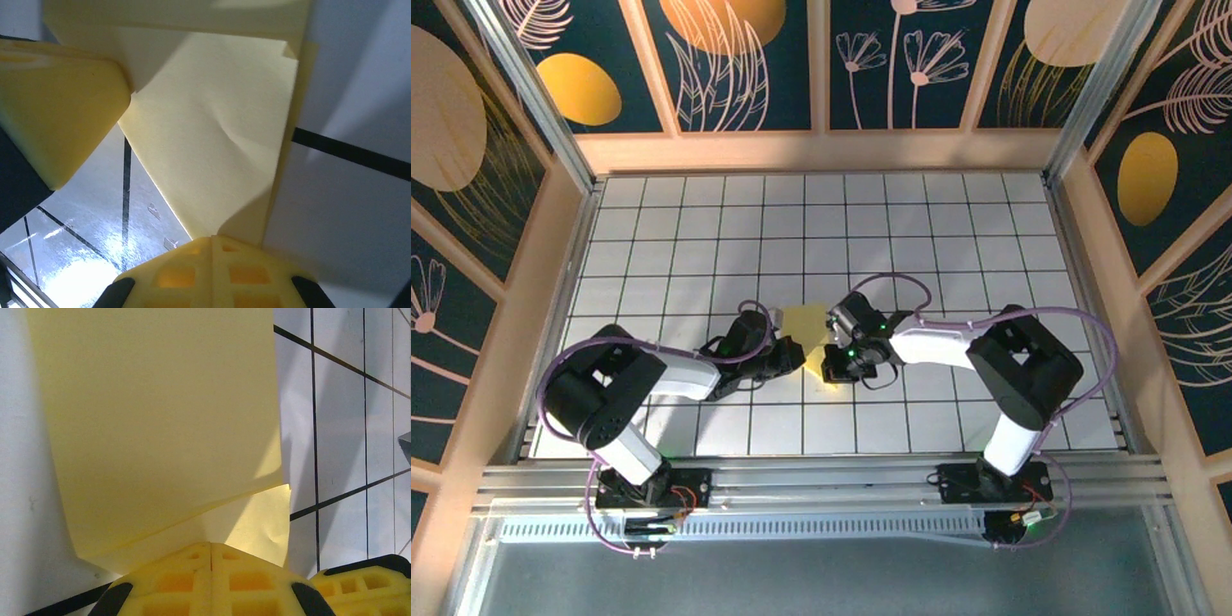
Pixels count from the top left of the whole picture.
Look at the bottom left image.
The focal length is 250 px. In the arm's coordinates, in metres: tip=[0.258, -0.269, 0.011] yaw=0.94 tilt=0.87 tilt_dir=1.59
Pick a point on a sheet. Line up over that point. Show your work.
Sheet: at (160, 423)
Where the gripper would land: (200, 553)
Gap right in the image ≈ -0.018 m
Gap up in the image ≈ 0.047 m
Image right, in the arm's axes = (cos(yaw), sin(yaw)) = (cos(0.94), sin(0.94)) = (0.590, 0.808)
Image up, in the arm's axes = (-sin(yaw), cos(yaw)) = (-0.808, 0.590)
Move = gap right × image right + gap up × image up = -0.018 × (0.590, 0.808) + 0.047 × (-0.808, 0.590) = (-0.049, 0.013) m
New position = tip + move = (0.258, -0.269) + (-0.049, 0.013) = (0.209, -0.256) m
Length of the move = √((-0.049)² + 0.013²) = 0.051 m
Lined up before moving (within 0.02 m)? 0.051 ≥ 0.02, so no
